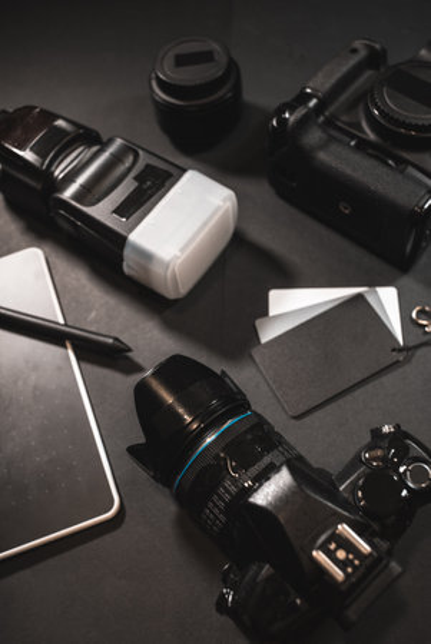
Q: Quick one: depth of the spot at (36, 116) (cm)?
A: Roughly 77.0 cm.
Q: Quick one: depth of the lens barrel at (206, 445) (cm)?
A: Roughly 64.3 cm.
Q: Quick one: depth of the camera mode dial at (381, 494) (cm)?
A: Roughly 61.5 cm.
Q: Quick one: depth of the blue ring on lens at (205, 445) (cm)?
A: Roughly 64.3 cm.
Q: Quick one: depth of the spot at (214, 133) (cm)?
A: Roughly 82.6 cm.
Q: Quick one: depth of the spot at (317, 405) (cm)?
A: Roughly 72.1 cm.
